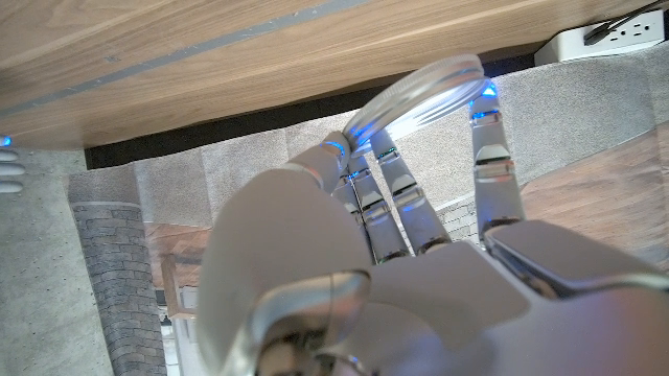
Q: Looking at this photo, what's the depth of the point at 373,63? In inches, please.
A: 16.8 in
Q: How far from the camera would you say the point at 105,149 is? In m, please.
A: 0.731 m
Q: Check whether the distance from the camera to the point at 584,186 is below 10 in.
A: no
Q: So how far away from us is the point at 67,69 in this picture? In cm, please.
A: 34.2 cm
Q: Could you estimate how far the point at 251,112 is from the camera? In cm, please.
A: 59.5 cm
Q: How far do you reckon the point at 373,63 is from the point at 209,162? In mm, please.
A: 443 mm
